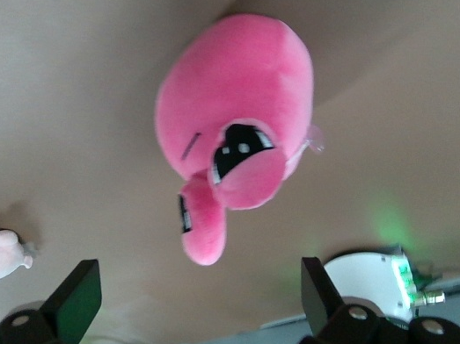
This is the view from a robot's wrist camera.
> Work out how far the gripper fingertips are from the toy at (236, 119).
110 mm
